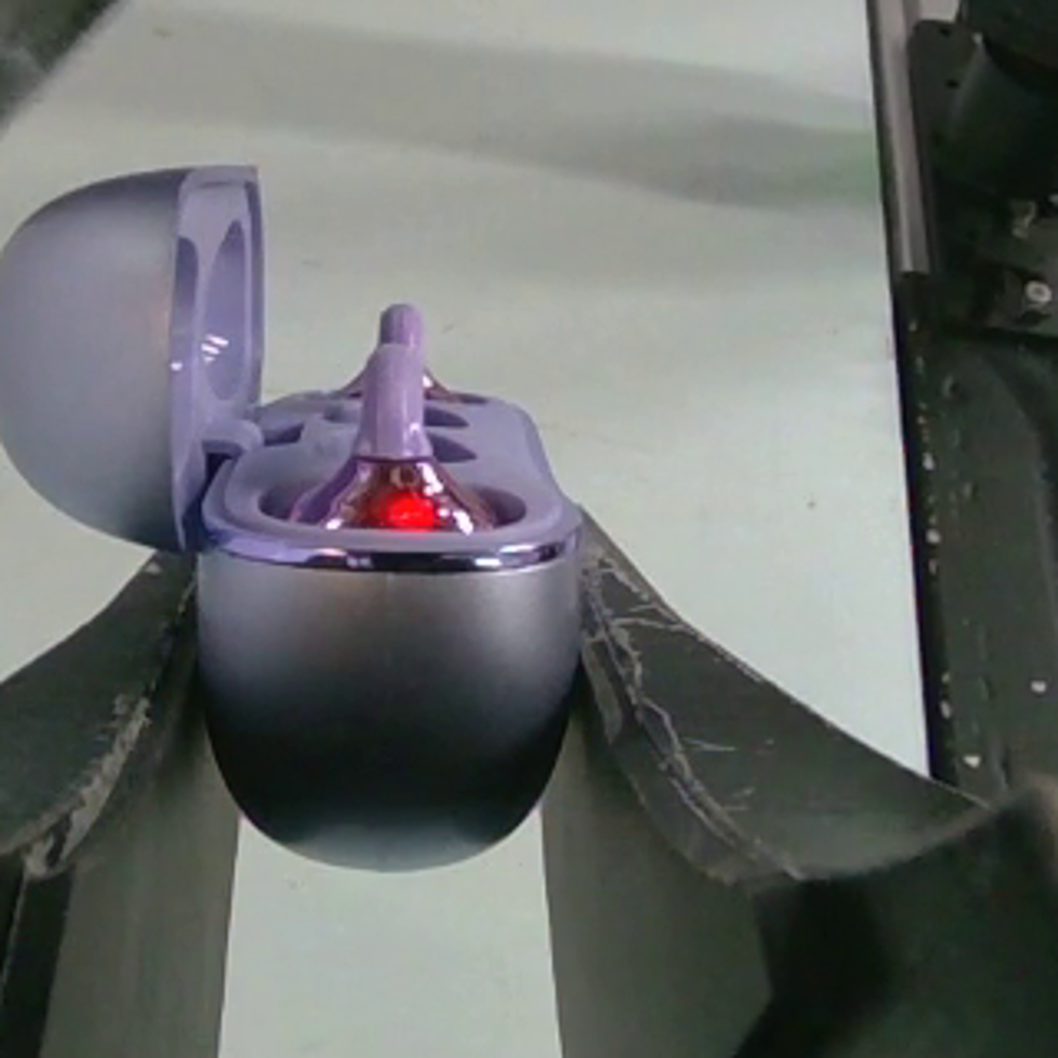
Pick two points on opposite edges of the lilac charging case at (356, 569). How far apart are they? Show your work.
True size ≈ 5.5 cm
Opposite edges: (99, 182), (521, 818)
Apparent size = √((521 − 99)² + (818 − 182)²) = 763 px
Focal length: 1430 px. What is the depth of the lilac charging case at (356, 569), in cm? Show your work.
Distance from the camera = focal length × true size ÷ apparent size = 1430 × 5.5 ÷ 763 = 10.3 cm
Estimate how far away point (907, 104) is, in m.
0.646
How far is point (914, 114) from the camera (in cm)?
63.7
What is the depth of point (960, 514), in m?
0.501
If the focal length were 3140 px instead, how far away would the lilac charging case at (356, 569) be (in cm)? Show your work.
Distance from the camera = focal length × true size ÷ apparent size = 3140 × 5.5 ÷ 763 = 22.6 cm
